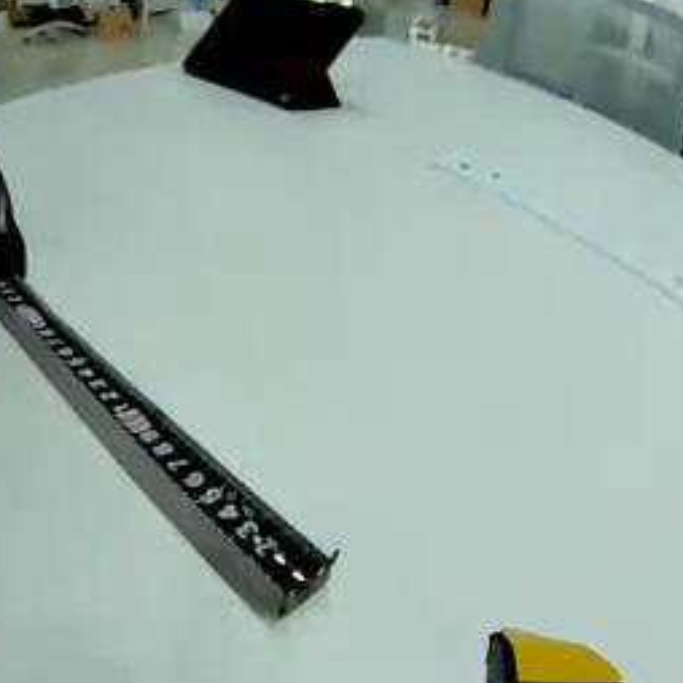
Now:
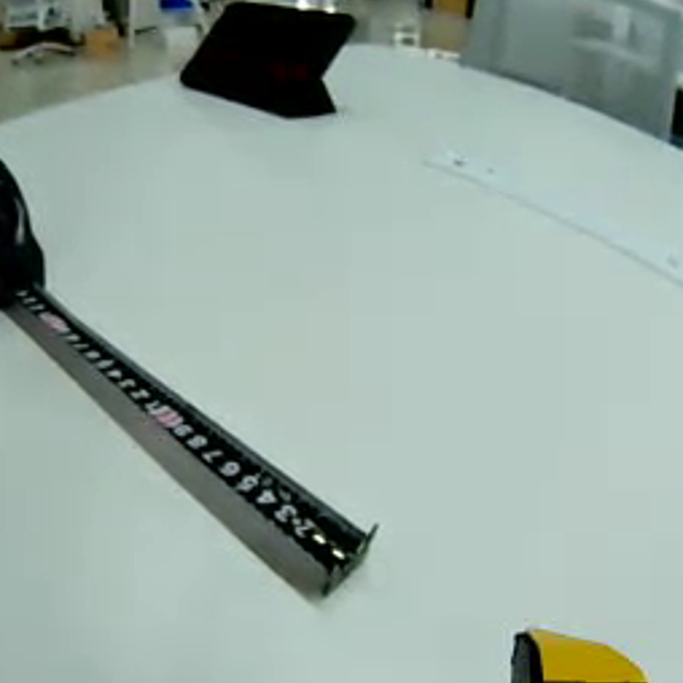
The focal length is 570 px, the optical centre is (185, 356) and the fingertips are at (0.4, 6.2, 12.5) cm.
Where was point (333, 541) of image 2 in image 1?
[294, 562]
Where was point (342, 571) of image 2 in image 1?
[300, 596]
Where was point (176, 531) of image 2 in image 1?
[140, 541]
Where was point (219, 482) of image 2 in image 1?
[181, 493]
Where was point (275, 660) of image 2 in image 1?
[237, 675]
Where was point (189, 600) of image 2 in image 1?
[145, 614]
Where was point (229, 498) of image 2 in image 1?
[191, 511]
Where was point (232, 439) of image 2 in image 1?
[198, 448]
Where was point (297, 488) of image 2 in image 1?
[260, 504]
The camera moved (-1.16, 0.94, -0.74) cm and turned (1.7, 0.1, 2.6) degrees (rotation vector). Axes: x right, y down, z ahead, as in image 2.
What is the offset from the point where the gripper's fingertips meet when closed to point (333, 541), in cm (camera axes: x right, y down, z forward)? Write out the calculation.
In image 1: (294, 562)
Lens distortion: large, but it mostly cancels out here
With the camera's turn undone = (294, 562) rotated by (-1.7, -0.1, -2.6) degrees = (304, 576)
Shift in y = 576 − 541 = 35 px
Pixels from centre = 576 − 356 = 220 px
Depth = (focal length × move down − pixels from centre × move ahead) / shift = (570 × 0.94 − 220 × (-0.74)) / 35 = (535.8 − (-162.8)) / 35 = 698.6 / 35 = 20.0 cm
Right of the camera ≈ 5.5 cm
Down from the camera ≈ 6.9 cm
From the fingertips = (right, down, depth) − fingertips = (5.5, 6.9, 20.0) − (0.4, 6.2, 12.5) = (5.1, 0.7, 7.5) cm
Would closing now pinch that exact spot? no
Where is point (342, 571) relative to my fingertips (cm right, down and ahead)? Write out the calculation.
In image 1: (300, 596)
Lens distortion: large, but it mostly cancels out here
With the camera's turn undone = (300, 596) rotated by (-1.7, -0.1, -2.6) degrees = (312, 611)
Shift in y = 611 − 571 = 40 px
Pixels from centre = 611 − 356 = 255 px
Depth = (focal length × move down − pixels from centre × move ahead) / shift = (570 × 0.94 − 255 × (-0.74)) / 40 = (535.8 − (-188.7)) / 40 = 724.5 / 40 = 18.1 cm
Right of the camera ≈ 5.4 cm
Down from the camera ≈ 7.4 cm
From the fingertips = (right, down, depth) − fingertips = (5.4, 7.4, 18.1) − (0.4, 6.2, 12.5) = (5.0, 1.2, 5.6) cm
Would closing now pinch that exact spot? no
